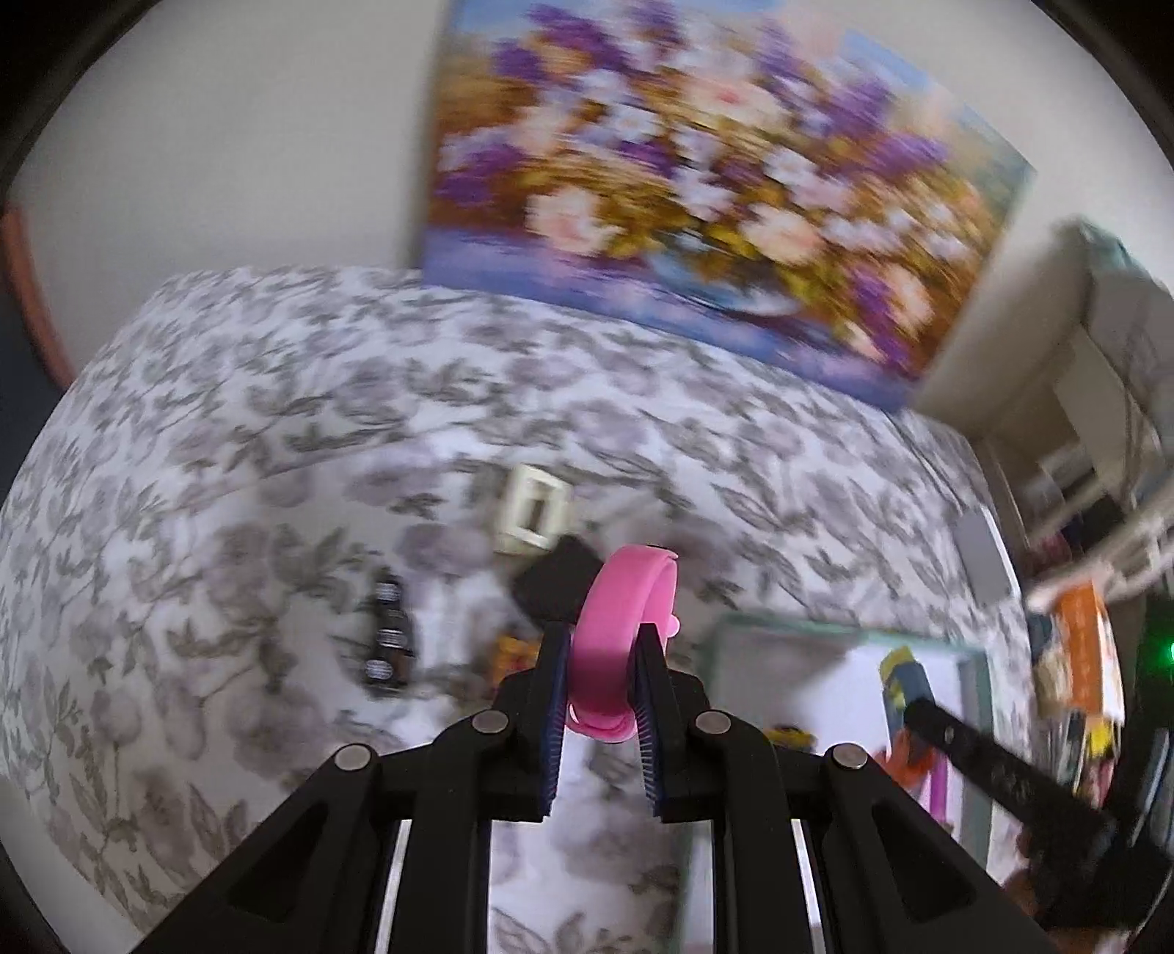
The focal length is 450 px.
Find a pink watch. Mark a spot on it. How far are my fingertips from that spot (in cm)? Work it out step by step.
Where the fingertips would meet: at (593, 634), depth: about 13.1 cm
Pink watch: at (633, 591), depth: about 12.0 cm
Forward = object depth - fingertip depth = 12.0 - 13.1 = -1.1 cm
Right of the fingertips: about 1.1 cm
Down from the fingertips: about -1.5 cm
Distance = sqrt(forward^2 + right^2 + down^2) = sqrt((-1.1)^2 + 1.1^2 + (-1.5)^2) = 2.2 cm
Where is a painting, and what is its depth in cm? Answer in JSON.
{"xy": [743, 177], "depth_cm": 30.2}
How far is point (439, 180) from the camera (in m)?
0.328
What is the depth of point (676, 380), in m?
0.397
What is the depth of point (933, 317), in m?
0.356
